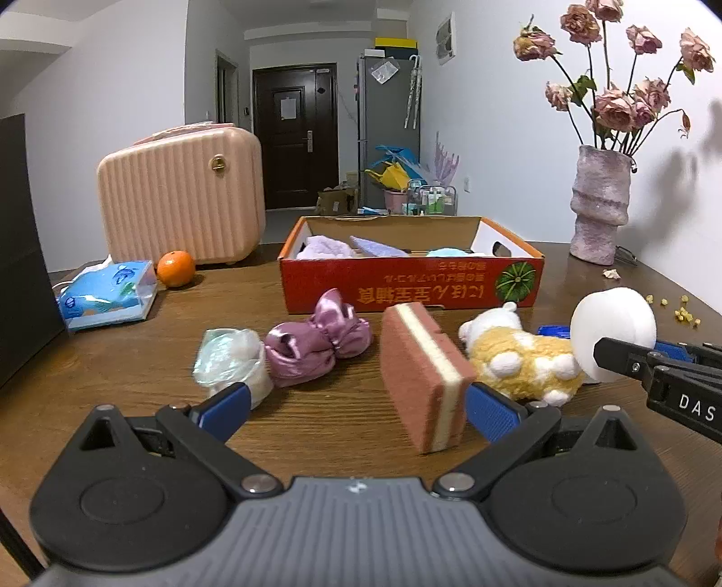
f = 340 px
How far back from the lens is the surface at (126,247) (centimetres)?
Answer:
About 50.3cm.
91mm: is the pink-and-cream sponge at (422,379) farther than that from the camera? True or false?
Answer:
True
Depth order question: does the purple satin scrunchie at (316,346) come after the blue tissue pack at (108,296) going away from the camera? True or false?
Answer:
False
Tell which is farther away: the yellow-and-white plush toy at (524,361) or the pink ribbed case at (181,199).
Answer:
Looks like the pink ribbed case.
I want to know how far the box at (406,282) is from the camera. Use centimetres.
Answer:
38.6cm.
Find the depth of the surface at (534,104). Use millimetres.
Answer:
The camera is 1024mm from the surface at (534,104).
